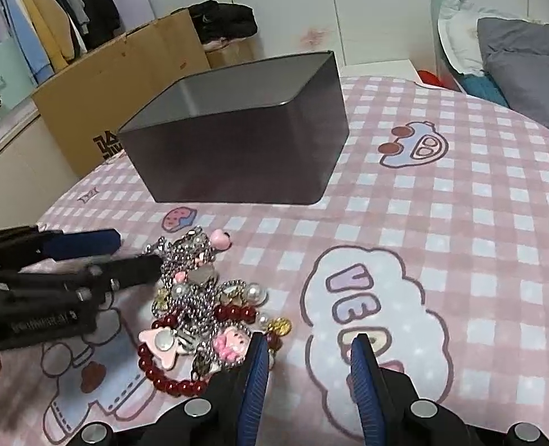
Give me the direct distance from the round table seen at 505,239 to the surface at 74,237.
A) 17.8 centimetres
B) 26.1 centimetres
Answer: B
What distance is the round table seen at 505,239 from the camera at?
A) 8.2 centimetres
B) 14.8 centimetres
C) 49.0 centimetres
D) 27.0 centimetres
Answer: B
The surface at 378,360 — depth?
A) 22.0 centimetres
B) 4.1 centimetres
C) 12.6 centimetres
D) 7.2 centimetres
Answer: C
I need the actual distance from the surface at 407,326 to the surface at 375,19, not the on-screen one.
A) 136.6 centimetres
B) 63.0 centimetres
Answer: A
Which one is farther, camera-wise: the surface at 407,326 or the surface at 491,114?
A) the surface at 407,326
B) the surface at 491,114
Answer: B
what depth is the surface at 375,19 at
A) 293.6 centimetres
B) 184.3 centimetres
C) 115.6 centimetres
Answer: C
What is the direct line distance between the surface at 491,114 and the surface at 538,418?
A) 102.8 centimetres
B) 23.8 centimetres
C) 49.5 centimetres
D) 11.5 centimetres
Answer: B
